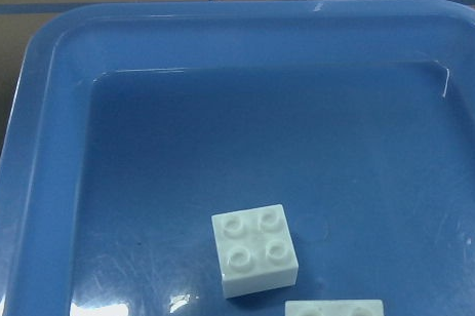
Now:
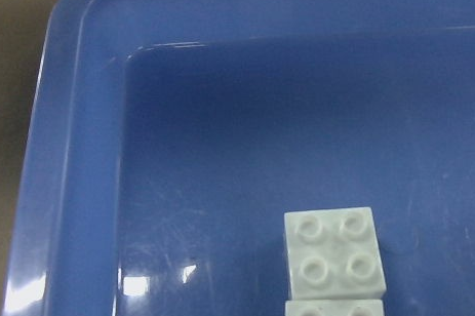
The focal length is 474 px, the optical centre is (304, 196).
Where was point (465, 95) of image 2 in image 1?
[377, 117]
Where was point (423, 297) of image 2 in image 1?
[328, 276]
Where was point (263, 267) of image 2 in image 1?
[197, 252]
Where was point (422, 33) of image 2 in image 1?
[345, 66]
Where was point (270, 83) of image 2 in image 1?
[214, 104]
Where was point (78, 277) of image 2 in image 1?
[41, 256]
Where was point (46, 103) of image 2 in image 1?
[21, 115]
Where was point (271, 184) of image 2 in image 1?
[209, 186]
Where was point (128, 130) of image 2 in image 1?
[91, 141]
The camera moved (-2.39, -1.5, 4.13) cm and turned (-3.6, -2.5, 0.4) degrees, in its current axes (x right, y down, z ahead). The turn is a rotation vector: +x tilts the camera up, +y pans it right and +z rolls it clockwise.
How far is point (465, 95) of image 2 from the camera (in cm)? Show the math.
Same point in image 1: (377, 117)
Lens distortion: small
With the camera's turn undone = (377, 117) rotated by (3.6, 2.5, -0.4) degrees = (399, 85)
Shift in x = 399 − 465 = -66 px
Pixels from centre = 399 − 304 = 95 px
Depth = (focal length × move right − pixels from centre × move ahead) ÷ shift = (474 × (-2.39) − 95 × 4.13) ÷ (-66) = (-1132.86 − 392.35) ÷ (-66) = -1525.21 ÷ (-66) = 23.1 cm
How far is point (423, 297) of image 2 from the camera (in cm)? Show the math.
Same point in image 1: (328, 276)
Lens distortion: small
With the camera's turn undone = (328, 276) rotated by (3.6, 2.5, -0.4) degrees = (349, 246)
Shift in x = 349 − 423 = -74 px
Pixels from centre = 349 − 304 = 45 px
Depth = (focal length × move right − pixels from centre × move ahead) ÷ shift = (474 × (-2.39) − 45 × 4.13) ÷ (-74) = (-1132.86 − 185.85) ÷ (-74) = -1318.71 ÷ (-74) = 17.8 cm
